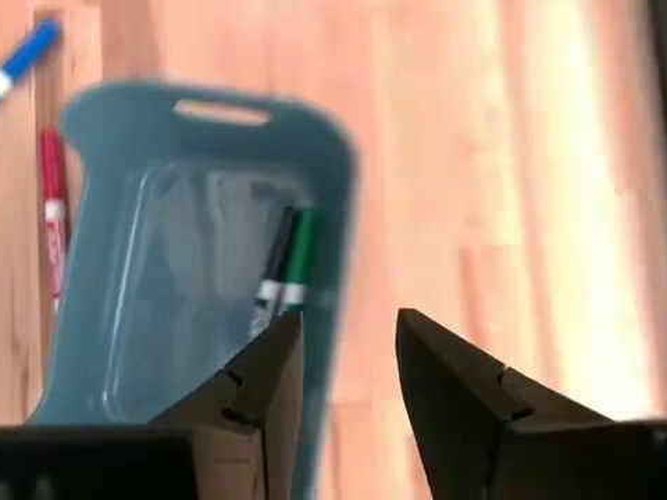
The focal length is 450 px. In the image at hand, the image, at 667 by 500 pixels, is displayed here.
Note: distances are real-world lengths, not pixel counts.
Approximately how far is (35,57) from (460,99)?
27.9 centimetres

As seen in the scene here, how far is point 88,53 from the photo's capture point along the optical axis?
0.287 metres

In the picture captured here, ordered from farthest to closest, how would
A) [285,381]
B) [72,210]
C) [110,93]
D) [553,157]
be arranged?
[553,157] > [72,210] > [110,93] > [285,381]

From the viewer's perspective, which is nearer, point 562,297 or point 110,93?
point 110,93

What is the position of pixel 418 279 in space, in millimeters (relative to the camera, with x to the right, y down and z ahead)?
(54, 19, 289)

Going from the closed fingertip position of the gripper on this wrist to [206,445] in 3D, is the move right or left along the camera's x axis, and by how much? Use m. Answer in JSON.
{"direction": "left", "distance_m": 0.016}

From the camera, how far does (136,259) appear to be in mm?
275

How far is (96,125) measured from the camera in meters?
0.219

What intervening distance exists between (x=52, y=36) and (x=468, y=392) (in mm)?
335

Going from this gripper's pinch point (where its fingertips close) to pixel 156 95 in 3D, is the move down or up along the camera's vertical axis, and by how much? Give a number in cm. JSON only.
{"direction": "up", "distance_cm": 9.4}

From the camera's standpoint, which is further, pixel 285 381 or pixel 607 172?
pixel 607 172

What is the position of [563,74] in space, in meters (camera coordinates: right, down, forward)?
(0.153, -0.117, 0.306)

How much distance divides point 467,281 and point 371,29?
0.583 ft

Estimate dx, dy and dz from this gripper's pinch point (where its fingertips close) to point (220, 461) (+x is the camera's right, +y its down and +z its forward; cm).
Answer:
(-1.6, 0.2, -6.7)

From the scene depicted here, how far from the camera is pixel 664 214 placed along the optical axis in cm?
30.2

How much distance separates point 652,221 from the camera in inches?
11.87

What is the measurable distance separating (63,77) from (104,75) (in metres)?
0.027

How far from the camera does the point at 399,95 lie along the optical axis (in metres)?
0.298

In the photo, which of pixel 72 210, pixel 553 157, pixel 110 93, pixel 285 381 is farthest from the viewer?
pixel 553 157

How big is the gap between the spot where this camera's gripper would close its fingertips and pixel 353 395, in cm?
18.6

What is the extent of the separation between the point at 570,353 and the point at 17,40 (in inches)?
16.27

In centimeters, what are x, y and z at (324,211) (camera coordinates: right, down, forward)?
(-0.6, -2.3, 27.5)

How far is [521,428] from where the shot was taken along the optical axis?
5.6 centimetres

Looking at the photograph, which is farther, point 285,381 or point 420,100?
point 420,100

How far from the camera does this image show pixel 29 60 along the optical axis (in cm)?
27.8

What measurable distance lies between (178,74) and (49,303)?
169mm

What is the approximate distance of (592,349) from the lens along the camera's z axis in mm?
292
